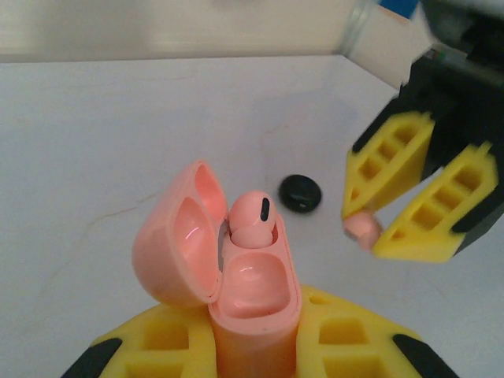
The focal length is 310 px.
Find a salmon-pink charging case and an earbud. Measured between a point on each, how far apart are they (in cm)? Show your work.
Salmon-pink charging case: pixel (253, 298), depth ≈ 7.1 cm
Earbud: pixel (253, 214), depth ≈ 9.3 cm
Gap across the image ≈ 1.8 cm
Depth gap = 9.3 - 7.1 = 2.2 cm
Total distance = √(gap across the image² + depth gap²) = √(1.8² + 2.2²) = 2.8 cm
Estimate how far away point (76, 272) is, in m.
0.23
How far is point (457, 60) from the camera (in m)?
0.15
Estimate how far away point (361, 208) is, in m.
0.16
